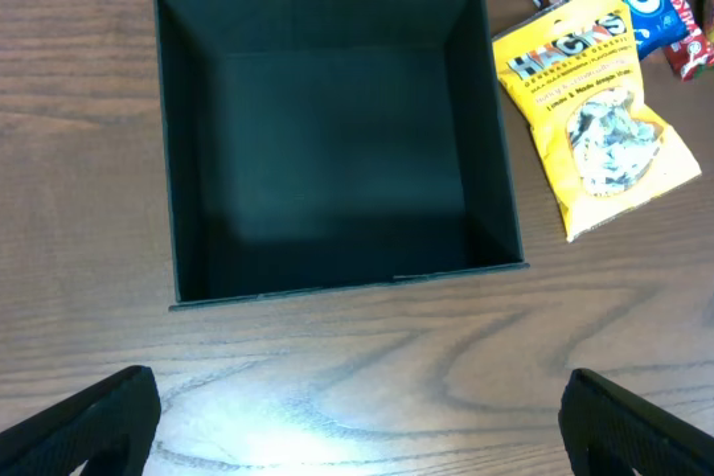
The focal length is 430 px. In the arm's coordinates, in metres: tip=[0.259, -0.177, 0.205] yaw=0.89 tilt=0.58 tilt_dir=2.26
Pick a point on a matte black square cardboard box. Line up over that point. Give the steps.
Matte black square cardboard box: at (340, 177)
Going straight down, the gripper lands at: (314, 319)
Offset right in the image ≈ 0.017 m
Offset up in the image ≈ 0.103 m
Image right, in the arm's axes = (cos(yaw), sin(yaw)) = (cos(0.89), sin(0.89)) = (0.629, 0.777)
Image up, in the arm's axes = (-sin(yaw), cos(yaw)) = (-0.777, 0.629)
Move = offset right · image right + offset up · image up = 0.017 · (0.629, 0.777) + 0.103 · (-0.777, 0.629) = (-0.069, 0.078) m
Goal = tip + move = (0.259, -0.177) + (-0.069, 0.078) = (0.190, -0.099) m
Length of the move = √((-0.069)² + 0.078²) = 0.104 m
Lined up before moving (within 0.02 m)? 0.104 ≥ 0.02, so no
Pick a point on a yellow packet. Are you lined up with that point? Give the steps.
Yellow packet: at (615, 154)
Going straight down, the gripper lands at: (314, 319)
Offset right in the image ≈ 0.213 m
Offset up in the image ≈ 0.120 m
Image right, in the arm's axes = (cos(yaw), sin(yaw)) = (cos(0.89), sin(0.89)) = (0.629, 0.777)
Image up, in the arm's axes = (-sin(yaw), cos(yaw)) = (-0.777, 0.629)
Move = offset right · image right + offset up · image up = 0.213 · (0.629, 0.777) + 0.120 · (-0.777, 0.629) = (0.041, 0.241) m
Goal = tip + move = (0.259, -0.177) + (0.041, 0.241) = (0.300, 0.064) m
Length of the move = √(0.041² + 0.241²) = 0.244 m
Lined up (within 0.02 m)? 0.244 ≥ 0.02, so no
